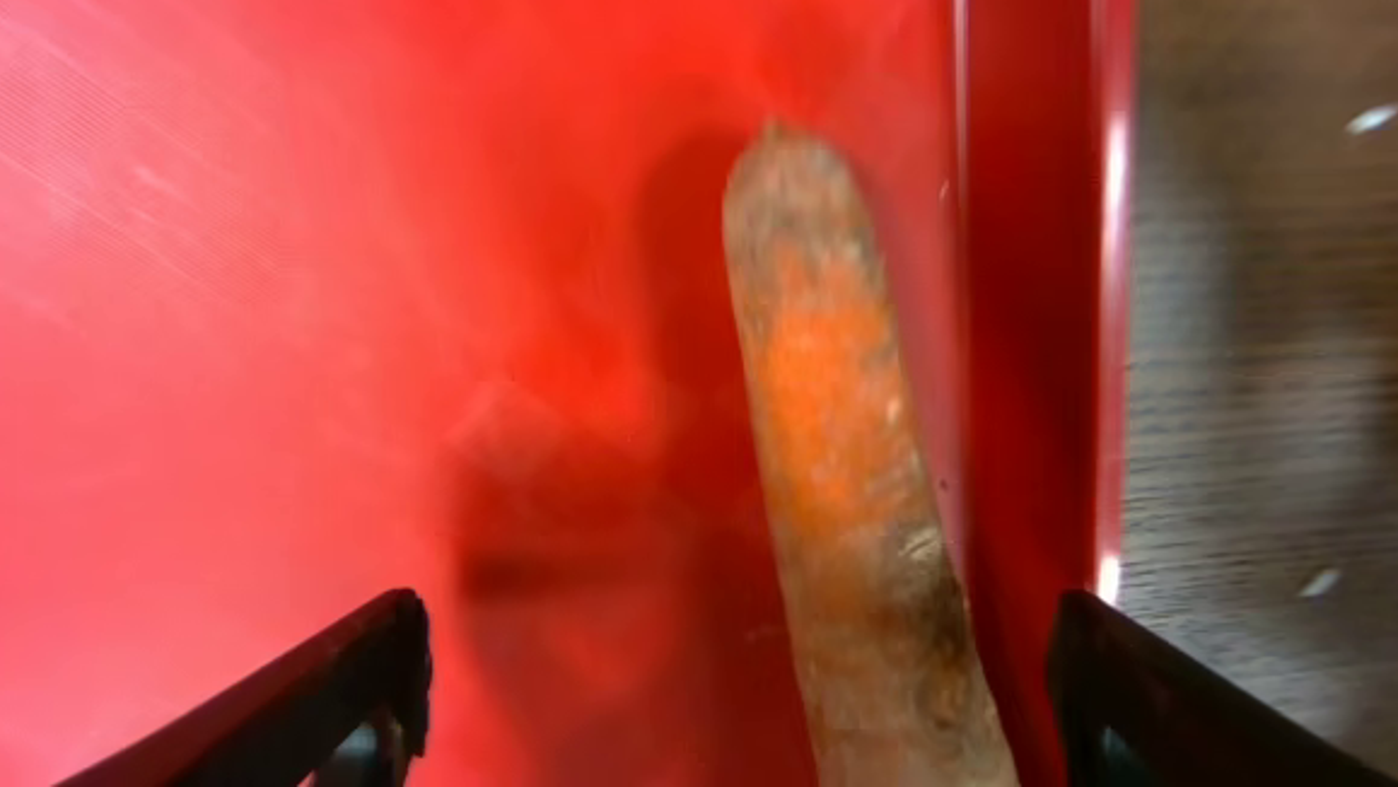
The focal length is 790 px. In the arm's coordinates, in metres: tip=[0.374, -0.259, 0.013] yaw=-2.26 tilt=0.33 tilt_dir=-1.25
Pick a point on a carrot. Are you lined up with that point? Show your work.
Carrot: pixel (853, 520)
Spot straight below the gripper: (716, 567)
Offset right in the picture ≈ 0.014 m
Offset up in the picture ≈ 0.014 m
Picture right, in the arm's axes = (cos(yaw), sin(yaw)) = (cos(-2.26), sin(-2.26)) = (-0.636, -0.772)
Picture up, in the arm's axes = (-sin(yaw), cos(yaw)) = (0.772, -0.636)
Move = offset right × picture right + offset up × picture up = 0.014 × (-0.636, -0.772) + 0.014 × (0.772, -0.636) = (0.002, -0.020) m
Goal = tip + move = (0.374, -0.259) + (0.002, -0.020) = (0.376, -0.279) m
Length of the move = √(0.002² + (-0.020)²) = 0.02010 m
Lined up (within 0.02 m)? 0.02010 ≥ 0.02, so no
